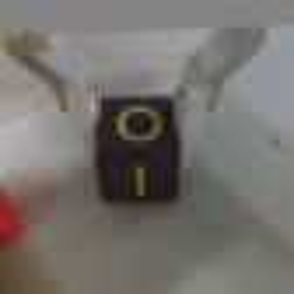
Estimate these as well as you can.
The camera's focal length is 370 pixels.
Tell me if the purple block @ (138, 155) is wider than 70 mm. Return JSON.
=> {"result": false}
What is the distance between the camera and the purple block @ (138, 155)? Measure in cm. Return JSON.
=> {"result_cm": 15.6}
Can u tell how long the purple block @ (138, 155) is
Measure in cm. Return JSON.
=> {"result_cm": 4.9}
